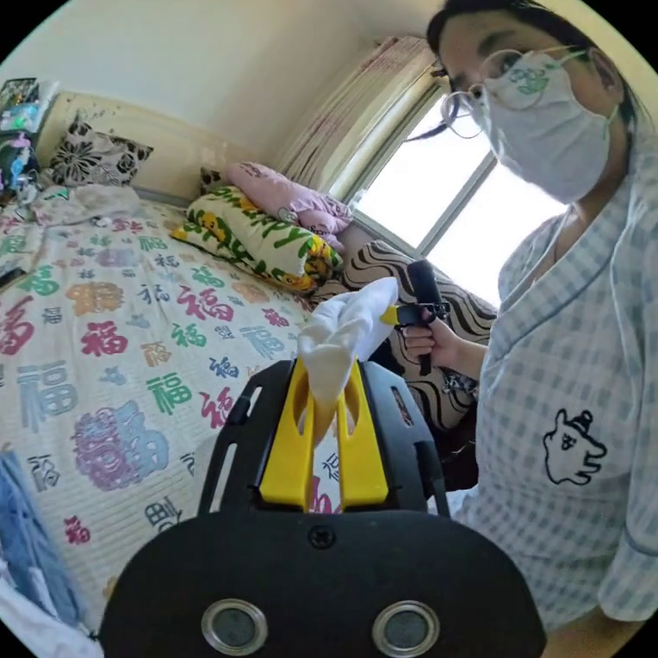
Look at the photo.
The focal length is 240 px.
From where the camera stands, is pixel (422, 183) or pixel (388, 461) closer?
pixel (388, 461)
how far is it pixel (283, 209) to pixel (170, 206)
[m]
1.04
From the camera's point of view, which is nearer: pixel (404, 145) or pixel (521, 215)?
pixel (521, 215)
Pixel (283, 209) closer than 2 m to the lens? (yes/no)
yes
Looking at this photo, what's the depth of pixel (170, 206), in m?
1.51
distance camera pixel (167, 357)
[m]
0.57
